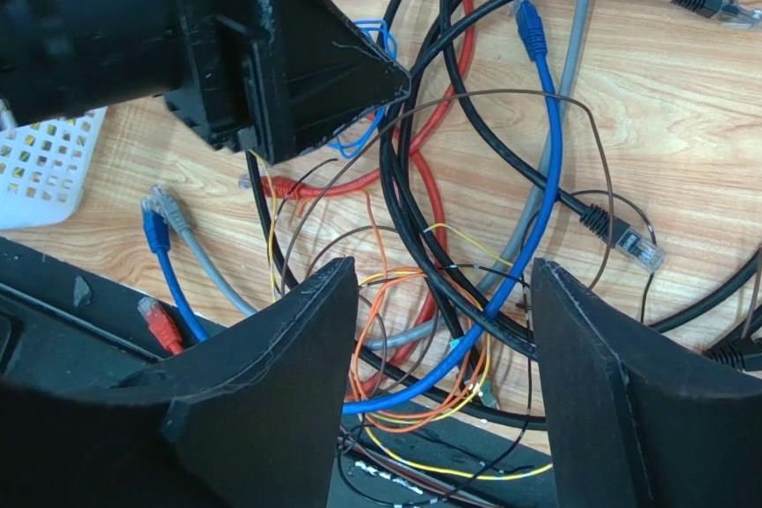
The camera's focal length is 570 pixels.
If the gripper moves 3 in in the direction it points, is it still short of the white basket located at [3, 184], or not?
yep
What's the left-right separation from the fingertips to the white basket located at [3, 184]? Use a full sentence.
Centering the tool tip on the white basket located at [3, 184] calls for a sideways translation of 10.3 in left.
